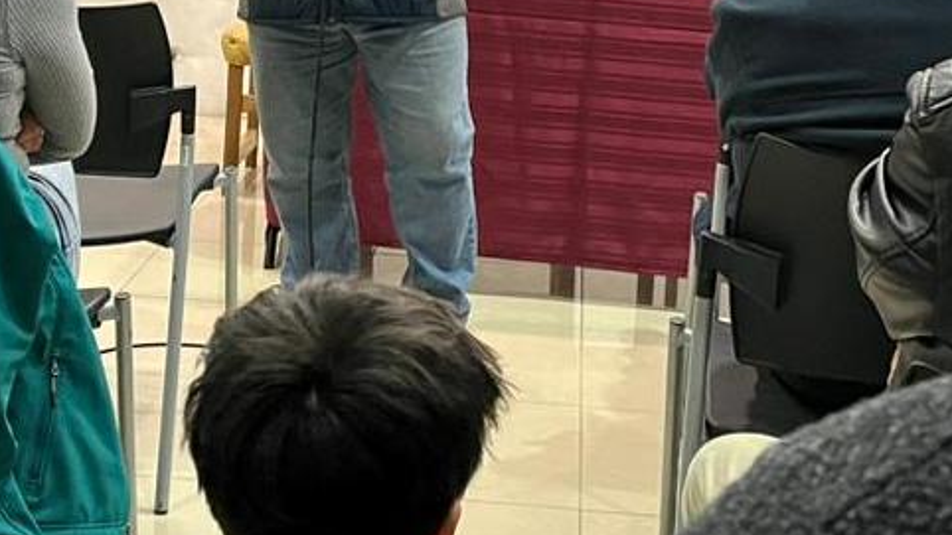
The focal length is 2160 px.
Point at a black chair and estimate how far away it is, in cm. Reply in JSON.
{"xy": [149, 178], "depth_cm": 325.0}
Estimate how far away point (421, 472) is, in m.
1.975
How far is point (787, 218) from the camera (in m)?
2.557
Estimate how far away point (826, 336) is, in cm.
254.9
